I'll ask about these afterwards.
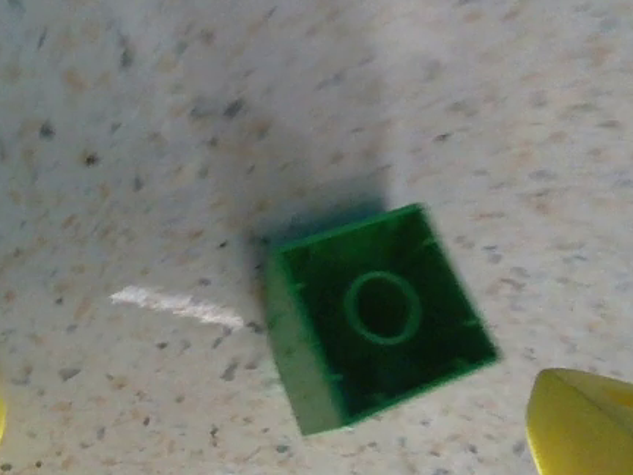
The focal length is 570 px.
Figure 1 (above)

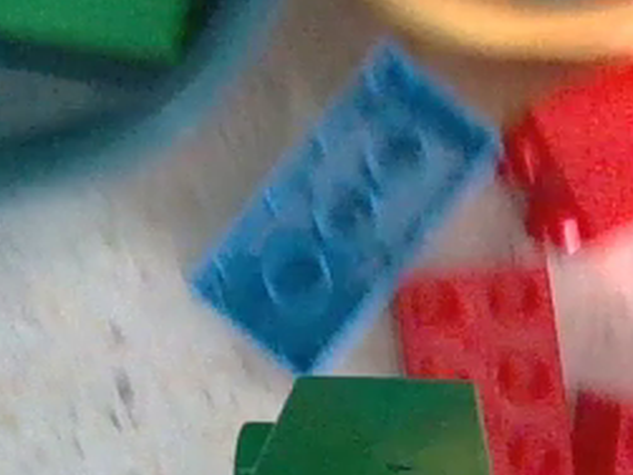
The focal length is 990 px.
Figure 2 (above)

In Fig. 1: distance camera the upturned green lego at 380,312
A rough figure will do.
I'd say 4 inches.
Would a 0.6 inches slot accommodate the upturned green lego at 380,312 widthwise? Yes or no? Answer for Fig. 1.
no
